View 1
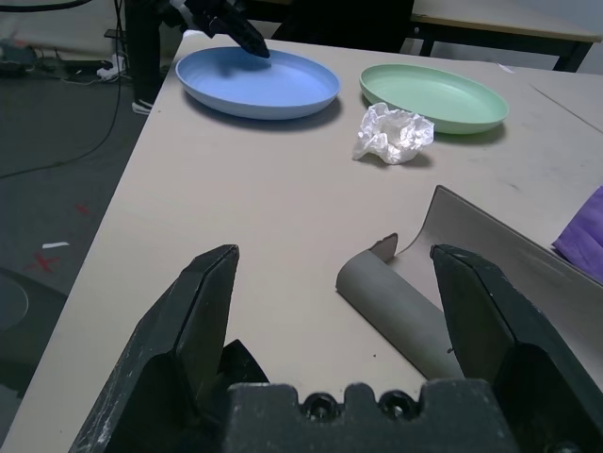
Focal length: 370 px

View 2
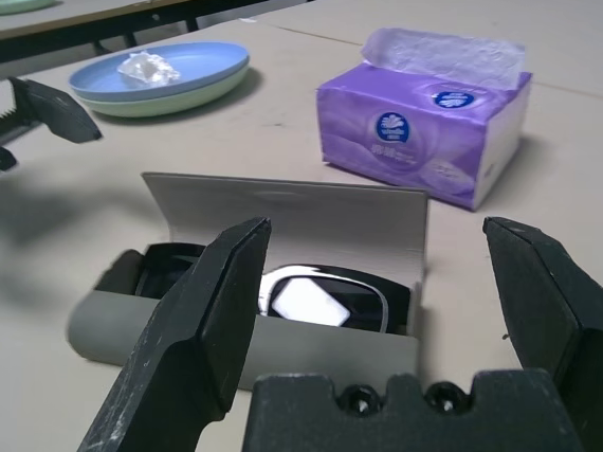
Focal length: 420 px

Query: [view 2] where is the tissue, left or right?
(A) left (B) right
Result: (A)
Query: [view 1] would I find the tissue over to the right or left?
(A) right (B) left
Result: (A)
